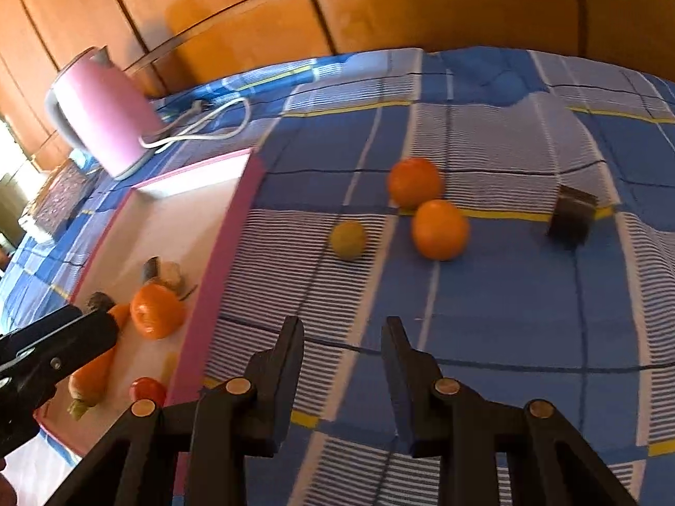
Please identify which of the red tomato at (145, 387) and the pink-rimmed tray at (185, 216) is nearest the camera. The red tomato.
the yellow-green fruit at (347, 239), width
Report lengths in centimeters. 2.4 cm.
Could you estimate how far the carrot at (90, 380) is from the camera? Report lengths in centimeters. 17.4 cm.
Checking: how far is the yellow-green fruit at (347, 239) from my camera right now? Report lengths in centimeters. 20.7 cm.
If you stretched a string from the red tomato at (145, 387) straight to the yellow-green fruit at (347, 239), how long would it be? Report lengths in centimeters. 16.6 cm.
